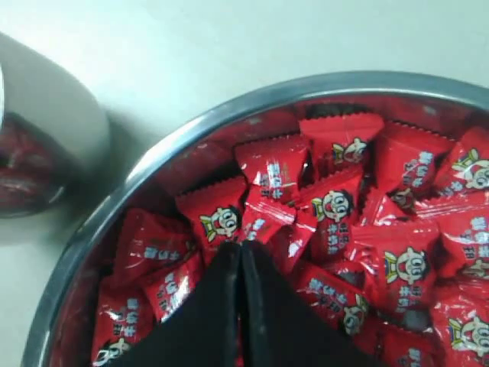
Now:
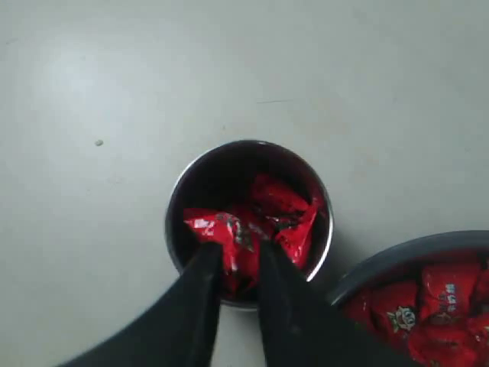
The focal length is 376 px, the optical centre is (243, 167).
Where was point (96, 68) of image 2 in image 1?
out of view
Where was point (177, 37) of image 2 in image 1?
out of view
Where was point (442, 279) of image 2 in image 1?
[262, 159]
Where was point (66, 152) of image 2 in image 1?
out of view
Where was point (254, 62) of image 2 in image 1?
out of view
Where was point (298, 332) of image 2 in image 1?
on the gripper
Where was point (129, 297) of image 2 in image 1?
out of view
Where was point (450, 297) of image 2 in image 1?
[274, 179]
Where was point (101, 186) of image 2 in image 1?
out of view
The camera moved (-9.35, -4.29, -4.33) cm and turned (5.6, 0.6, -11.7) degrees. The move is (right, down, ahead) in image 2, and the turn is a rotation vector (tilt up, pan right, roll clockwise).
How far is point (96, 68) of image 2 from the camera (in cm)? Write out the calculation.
Same point in image 1: out of view, so can't triangulate
Estimated depth ≈ 25.4 cm
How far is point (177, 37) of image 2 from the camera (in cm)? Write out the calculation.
Same point in image 1: out of view, so can't triangulate
Estimated depth ≈ 25.7 cm
